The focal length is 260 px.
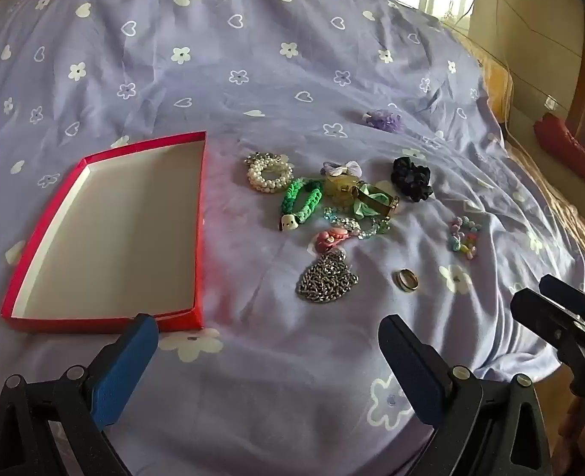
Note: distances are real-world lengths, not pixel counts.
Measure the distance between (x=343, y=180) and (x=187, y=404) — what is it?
26.6 cm

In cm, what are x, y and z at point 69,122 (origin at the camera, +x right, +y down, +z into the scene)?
(-44.8, -24.1, 35.4)

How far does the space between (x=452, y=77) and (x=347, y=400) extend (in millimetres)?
844

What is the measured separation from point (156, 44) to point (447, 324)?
0.665 m

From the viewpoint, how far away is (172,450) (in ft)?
0.312

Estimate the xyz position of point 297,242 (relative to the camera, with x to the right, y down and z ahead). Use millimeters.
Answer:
(4, 4, 248)

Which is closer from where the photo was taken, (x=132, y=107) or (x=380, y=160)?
(x=380, y=160)

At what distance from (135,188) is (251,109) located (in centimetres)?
25.8

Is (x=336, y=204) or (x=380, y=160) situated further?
(x=380, y=160)

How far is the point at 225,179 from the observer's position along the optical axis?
310 millimetres

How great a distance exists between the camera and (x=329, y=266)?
0.227 metres

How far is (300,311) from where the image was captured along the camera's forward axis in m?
0.193

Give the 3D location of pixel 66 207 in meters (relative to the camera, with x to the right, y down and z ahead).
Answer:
(-0.302, -0.044, 0.257)

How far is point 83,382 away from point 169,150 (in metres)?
0.359

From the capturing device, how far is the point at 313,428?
121 mm

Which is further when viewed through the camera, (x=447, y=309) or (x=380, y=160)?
(x=380, y=160)

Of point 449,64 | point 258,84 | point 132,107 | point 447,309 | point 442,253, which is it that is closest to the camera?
point 447,309

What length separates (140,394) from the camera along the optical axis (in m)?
0.110

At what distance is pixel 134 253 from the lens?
0.221m

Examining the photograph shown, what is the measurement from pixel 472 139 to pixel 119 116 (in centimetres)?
89.1

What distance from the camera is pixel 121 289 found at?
19.2cm

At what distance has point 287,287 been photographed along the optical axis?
0.209 m

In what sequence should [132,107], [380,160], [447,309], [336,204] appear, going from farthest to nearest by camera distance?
1. [132,107]
2. [380,160]
3. [336,204]
4. [447,309]
